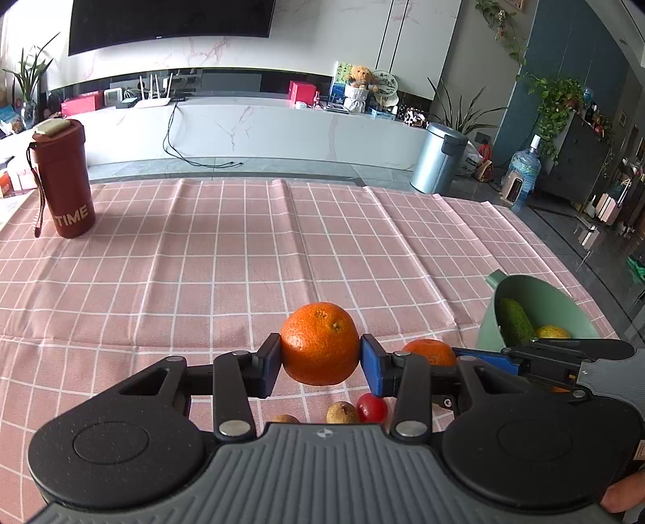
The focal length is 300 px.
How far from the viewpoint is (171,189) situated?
451 millimetres

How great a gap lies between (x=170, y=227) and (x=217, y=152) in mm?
1339

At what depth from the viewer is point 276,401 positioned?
23.6cm

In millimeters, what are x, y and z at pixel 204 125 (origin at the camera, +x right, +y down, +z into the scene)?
(-636, -767, 1391)

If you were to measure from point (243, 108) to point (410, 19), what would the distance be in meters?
1.239

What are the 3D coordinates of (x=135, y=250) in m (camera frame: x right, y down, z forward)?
(-0.242, -0.024, 0.332)

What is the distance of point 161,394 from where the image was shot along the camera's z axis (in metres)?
0.069

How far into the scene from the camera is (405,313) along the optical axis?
339 millimetres

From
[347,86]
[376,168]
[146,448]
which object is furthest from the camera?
[376,168]

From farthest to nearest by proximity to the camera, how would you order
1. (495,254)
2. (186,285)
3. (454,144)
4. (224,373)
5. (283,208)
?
(454,144) → (495,254) → (283,208) → (186,285) → (224,373)

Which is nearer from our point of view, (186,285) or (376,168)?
(186,285)

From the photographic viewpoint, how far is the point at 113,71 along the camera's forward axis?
116.4 centimetres

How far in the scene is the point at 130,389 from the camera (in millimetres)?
70

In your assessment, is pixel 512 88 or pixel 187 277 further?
pixel 512 88

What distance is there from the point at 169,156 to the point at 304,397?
1.637m

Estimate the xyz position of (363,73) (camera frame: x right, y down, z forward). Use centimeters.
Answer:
(23.7, -118.3, 154.0)

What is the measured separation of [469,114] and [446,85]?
0.907 ft

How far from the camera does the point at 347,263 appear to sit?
391 mm

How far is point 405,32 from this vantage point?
1.440 meters

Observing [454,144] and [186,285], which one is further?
[454,144]

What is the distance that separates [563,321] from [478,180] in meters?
2.242

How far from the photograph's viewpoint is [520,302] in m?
0.318
